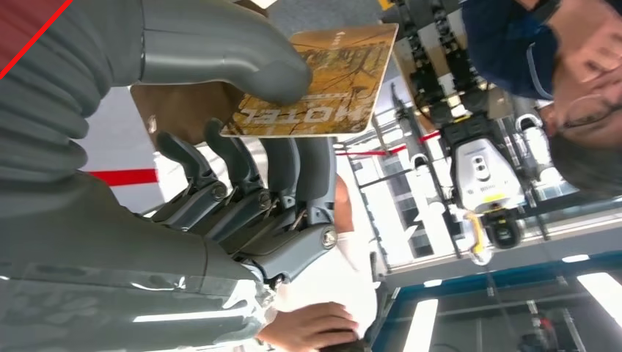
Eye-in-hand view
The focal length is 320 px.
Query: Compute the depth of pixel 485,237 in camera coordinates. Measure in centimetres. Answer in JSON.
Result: {"result_cm": 179}
